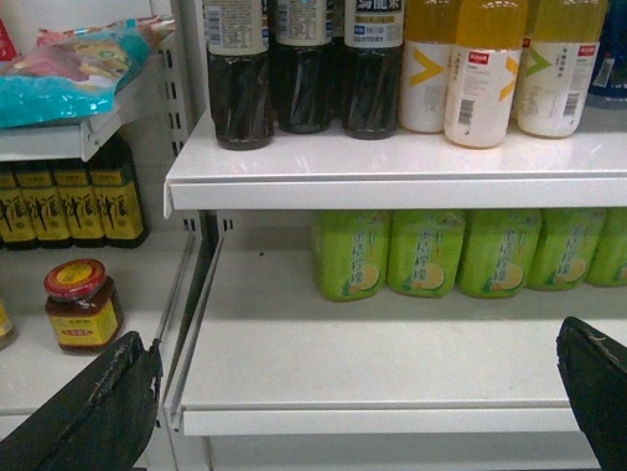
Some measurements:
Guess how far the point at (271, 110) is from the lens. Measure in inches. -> I'd say 21.7 inches.
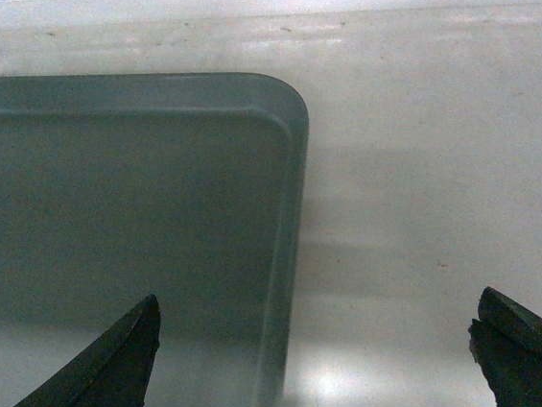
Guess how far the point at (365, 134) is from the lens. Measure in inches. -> I'd say 6.8 inches.
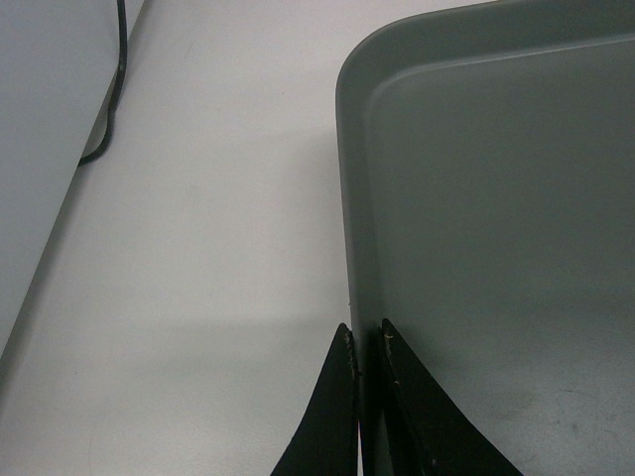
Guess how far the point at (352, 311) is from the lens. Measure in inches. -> I'd say 4.1 inches.
